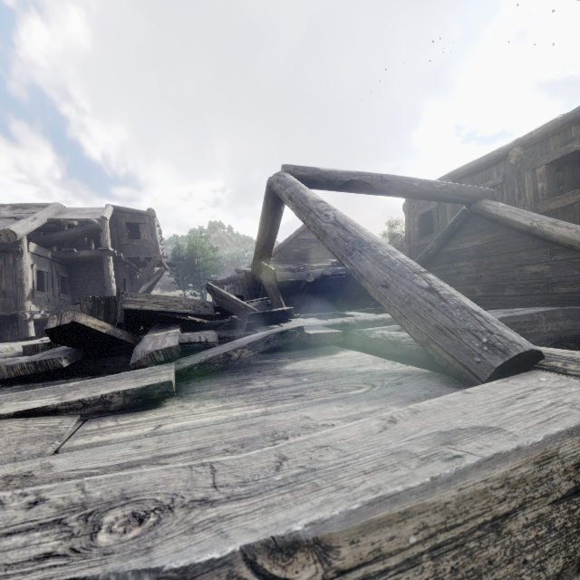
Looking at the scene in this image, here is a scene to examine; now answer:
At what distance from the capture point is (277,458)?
2.99 feet

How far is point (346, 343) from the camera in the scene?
349cm

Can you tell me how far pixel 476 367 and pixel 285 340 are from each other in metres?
1.50

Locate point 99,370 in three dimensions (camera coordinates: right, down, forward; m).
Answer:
(-1.77, 0.74, 2.69)

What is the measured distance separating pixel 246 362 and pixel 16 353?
257 centimetres

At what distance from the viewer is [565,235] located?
5.00 meters

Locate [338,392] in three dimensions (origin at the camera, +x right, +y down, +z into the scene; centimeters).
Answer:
(28, 59, 167)

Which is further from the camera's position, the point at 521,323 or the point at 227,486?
the point at 521,323

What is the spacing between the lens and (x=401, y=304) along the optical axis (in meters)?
2.09

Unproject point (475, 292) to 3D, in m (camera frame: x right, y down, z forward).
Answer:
(4.34, 0.05, 6.80)

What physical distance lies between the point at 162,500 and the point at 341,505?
1.46 ft

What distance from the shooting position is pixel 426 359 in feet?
7.42

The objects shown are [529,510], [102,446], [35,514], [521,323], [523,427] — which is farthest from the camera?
[521,323]

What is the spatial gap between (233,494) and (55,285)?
17.6 metres

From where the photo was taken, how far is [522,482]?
825 millimetres

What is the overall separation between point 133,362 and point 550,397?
8.42ft

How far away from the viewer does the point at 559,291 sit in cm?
520

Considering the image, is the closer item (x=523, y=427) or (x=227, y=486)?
(x=227, y=486)

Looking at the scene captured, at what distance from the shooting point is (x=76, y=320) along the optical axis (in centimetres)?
218

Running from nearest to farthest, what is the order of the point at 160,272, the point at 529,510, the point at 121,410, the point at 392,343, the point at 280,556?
1. the point at 280,556
2. the point at 529,510
3. the point at 121,410
4. the point at 392,343
5. the point at 160,272

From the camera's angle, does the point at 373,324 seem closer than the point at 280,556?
No

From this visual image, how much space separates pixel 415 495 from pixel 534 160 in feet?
33.6

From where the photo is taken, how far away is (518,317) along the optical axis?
154 inches
